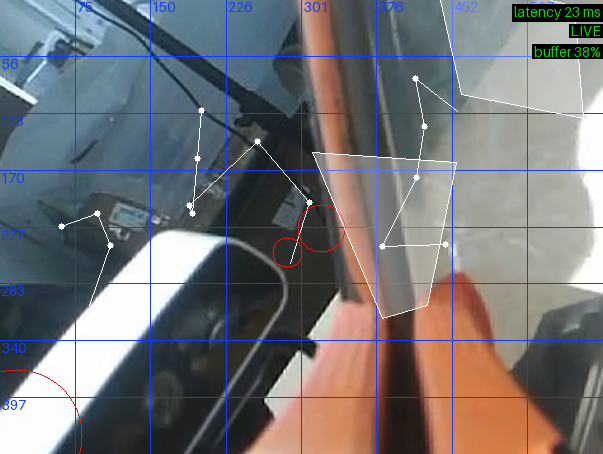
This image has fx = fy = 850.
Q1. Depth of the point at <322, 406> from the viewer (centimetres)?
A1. 9 centimeters

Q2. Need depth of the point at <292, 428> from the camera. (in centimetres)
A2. 9 centimeters

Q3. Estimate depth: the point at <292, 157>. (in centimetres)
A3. 187 centimeters

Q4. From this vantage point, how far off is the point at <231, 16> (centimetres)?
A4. 204 centimeters

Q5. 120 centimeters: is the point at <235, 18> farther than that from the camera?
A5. yes

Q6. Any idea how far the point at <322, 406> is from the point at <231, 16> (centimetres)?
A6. 202 centimeters

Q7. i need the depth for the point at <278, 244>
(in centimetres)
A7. 187 centimeters

